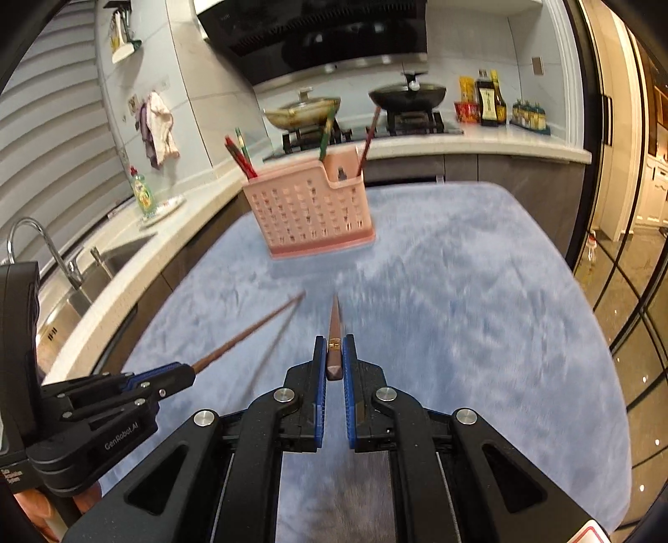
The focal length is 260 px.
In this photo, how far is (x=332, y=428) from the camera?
203 millimetres

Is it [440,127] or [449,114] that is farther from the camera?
[449,114]

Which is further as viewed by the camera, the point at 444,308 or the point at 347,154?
the point at 347,154

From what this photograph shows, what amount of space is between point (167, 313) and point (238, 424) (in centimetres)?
43.6

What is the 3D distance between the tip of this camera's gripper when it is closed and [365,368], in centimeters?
3.5

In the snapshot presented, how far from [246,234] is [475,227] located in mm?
474

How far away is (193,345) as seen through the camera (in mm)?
325

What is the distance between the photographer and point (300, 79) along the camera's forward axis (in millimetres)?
1037

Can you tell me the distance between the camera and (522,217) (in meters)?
0.37

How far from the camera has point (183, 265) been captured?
22.24 inches

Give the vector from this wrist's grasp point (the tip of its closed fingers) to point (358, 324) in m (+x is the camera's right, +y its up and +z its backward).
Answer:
(0.025, -0.013, -0.161)

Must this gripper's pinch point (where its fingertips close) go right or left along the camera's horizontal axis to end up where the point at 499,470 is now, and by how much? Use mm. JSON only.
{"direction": "right", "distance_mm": 43}

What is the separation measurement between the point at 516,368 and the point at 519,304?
0.09m

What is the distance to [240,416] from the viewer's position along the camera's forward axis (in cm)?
7.0

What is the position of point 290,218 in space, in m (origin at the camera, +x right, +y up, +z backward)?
(-0.071, 0.097, -0.392)

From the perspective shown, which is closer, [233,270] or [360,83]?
[233,270]

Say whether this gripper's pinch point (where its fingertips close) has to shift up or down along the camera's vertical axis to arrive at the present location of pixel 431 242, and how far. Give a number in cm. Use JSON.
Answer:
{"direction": "up", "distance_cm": 9.4}

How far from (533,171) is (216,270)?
101.7 cm

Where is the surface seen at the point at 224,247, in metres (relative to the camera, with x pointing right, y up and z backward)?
(-0.251, 0.076, -0.545)

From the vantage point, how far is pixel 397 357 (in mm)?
244

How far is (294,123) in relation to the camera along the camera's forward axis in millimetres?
860

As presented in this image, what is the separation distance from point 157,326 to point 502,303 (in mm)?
533

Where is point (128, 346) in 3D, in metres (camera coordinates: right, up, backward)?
(-0.415, -0.131, -0.383)

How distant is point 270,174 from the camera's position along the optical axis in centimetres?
35.4

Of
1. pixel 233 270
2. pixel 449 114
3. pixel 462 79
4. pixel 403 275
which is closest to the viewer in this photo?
pixel 403 275

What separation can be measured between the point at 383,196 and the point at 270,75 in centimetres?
103.5

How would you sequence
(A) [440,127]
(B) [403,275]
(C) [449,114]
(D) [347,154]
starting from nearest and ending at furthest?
(B) [403,275] → (D) [347,154] → (A) [440,127] → (C) [449,114]
